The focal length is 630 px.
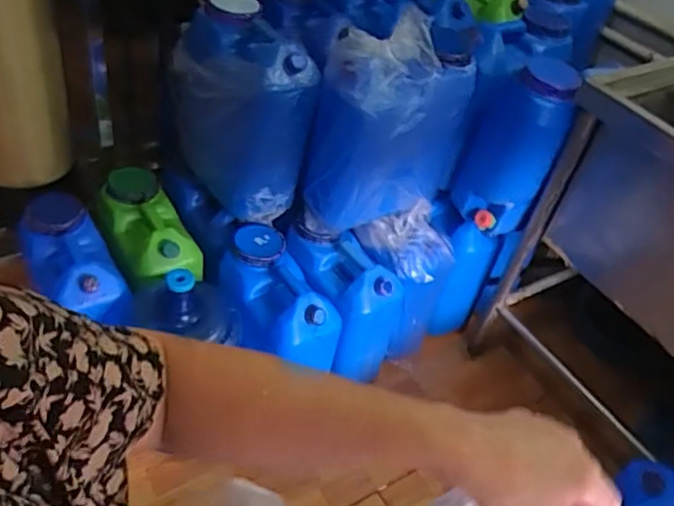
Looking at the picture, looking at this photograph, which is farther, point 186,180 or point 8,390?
point 186,180

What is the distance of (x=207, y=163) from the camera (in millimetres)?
1515

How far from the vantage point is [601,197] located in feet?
4.684

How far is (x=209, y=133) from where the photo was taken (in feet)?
4.769

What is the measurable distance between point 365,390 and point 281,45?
104.3cm

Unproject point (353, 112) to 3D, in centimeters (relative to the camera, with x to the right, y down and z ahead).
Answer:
(3.4, -29.5, 133.1)

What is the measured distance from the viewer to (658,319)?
1436 millimetres

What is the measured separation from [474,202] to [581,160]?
299 mm

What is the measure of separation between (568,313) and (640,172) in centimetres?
79.8

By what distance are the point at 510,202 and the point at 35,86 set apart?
118.0 cm

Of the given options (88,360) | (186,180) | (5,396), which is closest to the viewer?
(5,396)

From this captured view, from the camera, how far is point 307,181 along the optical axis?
4.982 feet

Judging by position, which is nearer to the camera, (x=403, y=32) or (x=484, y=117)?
(x=403, y=32)

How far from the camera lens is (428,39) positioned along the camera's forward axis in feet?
4.431

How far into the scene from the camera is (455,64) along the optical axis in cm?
139.7

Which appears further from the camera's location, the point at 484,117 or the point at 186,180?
the point at 186,180

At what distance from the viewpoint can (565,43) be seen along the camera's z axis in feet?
5.245

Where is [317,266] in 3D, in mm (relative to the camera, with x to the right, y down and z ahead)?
(-49, 35, 1578)

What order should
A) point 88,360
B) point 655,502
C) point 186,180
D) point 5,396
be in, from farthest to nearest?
point 186,180 → point 655,502 → point 88,360 → point 5,396

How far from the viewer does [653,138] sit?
1.286 metres

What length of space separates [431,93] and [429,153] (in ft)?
0.815

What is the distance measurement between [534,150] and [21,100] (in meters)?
1.206

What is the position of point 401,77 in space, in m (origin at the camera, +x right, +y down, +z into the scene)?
(0.135, -0.368, 1.334)
